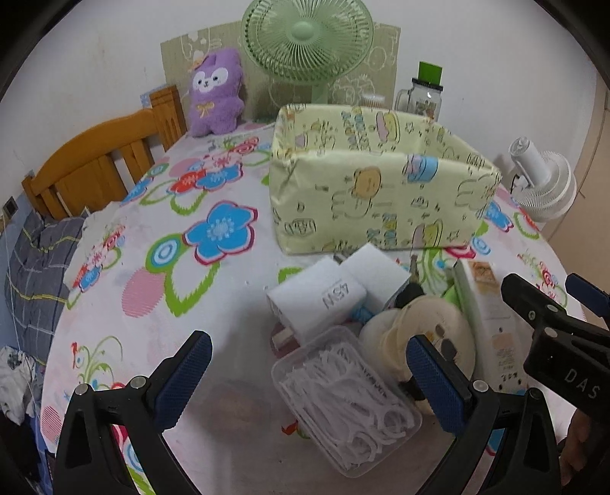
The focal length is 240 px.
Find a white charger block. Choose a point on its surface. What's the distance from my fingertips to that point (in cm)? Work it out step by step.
Where the fingertips would meet: pixel (307, 327), depth ≈ 13.1 cm
White charger block: pixel (382, 277), depth ≈ 16.8 cm
Ahead = object depth − fingertip depth = 16.8 − 13.1 = 3.7 cm
Right of the fingertips ≈ 5.6 cm
Down from the fingertips ≈ -2.6 cm
Total distance = √(ahead² + right² + down²) = √(3.7² + 5.6² + (-2.6)²) = 7.2 cm
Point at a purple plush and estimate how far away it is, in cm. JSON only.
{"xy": [217, 105], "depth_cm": 39.0}
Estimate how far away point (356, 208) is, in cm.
16.5
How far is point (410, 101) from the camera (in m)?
0.383
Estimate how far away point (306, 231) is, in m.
0.182
